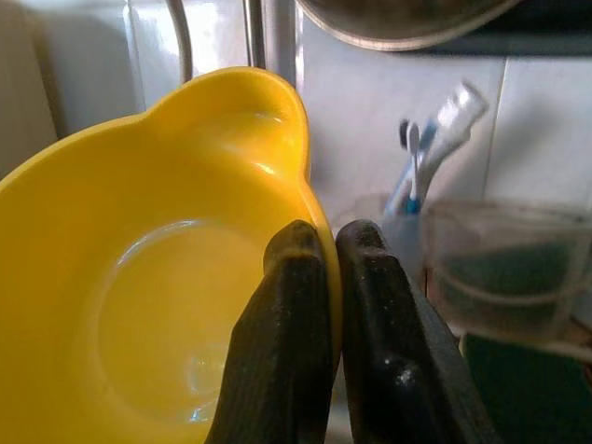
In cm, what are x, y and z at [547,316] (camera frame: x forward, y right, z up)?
(26.4, 17.8, -6.7)

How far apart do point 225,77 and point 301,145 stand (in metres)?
0.036

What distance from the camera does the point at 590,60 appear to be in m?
0.298

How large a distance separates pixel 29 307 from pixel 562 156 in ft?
1.281

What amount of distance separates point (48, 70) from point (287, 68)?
311mm

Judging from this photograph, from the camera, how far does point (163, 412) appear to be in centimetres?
13.0

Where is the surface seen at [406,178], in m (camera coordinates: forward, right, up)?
(0.306, 0.091, 0.036)

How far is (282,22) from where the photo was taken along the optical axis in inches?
14.24

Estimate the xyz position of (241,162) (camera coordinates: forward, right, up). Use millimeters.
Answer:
(137, -20, 22)

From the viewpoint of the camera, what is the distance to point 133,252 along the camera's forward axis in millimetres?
148

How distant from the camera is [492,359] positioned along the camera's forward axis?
23.5cm

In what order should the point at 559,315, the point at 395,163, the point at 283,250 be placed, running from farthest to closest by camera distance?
the point at 395,163 > the point at 559,315 > the point at 283,250

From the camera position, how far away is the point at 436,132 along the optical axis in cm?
28.0

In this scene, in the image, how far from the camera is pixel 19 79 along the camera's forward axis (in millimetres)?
410

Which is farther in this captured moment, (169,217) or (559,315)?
(559,315)

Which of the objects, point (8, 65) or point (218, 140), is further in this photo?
point (8, 65)

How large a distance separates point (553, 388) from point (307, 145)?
21.4 centimetres

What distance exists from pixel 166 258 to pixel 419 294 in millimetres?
108

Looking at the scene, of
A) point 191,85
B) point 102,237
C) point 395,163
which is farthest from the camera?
point 395,163

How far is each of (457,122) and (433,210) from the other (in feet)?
0.247

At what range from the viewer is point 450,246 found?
28.2 centimetres

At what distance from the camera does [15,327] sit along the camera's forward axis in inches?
4.95

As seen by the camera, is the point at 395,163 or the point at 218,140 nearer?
the point at 218,140
